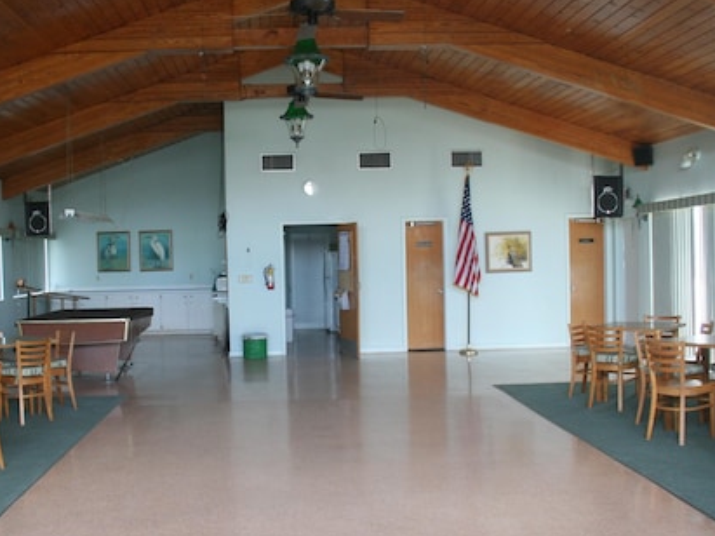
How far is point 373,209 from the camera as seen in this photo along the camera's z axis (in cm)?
1218

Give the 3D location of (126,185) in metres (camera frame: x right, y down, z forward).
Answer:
(-4.88, -1.74, 15.97)

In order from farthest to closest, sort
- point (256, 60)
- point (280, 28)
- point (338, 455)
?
1. point (256, 60)
2. point (280, 28)
3. point (338, 455)

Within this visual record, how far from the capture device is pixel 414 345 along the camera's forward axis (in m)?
12.4

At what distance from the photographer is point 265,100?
12006 mm

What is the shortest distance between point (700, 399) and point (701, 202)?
11.5 ft

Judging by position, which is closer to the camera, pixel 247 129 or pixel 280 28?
pixel 280 28

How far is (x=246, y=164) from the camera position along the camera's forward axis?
39.3 ft

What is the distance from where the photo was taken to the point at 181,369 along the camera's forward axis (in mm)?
10827

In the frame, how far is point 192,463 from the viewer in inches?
225

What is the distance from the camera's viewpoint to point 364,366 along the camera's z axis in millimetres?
10856

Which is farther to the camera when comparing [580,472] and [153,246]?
[153,246]

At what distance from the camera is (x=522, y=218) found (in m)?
12.4

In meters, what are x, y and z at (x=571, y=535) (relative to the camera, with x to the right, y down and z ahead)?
(1.15, 1.45, 4.25)

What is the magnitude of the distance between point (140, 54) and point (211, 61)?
117 inches

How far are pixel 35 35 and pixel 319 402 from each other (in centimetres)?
467

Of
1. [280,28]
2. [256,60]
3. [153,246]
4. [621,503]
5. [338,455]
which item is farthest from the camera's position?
[153,246]

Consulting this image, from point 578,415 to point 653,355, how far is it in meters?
1.31

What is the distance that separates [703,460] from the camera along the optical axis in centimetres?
571

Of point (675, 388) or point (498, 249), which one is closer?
point (675, 388)

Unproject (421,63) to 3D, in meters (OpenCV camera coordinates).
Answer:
(0.91, -2.93, 11.18)

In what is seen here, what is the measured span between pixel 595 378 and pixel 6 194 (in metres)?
10.2

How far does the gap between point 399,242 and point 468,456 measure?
659cm
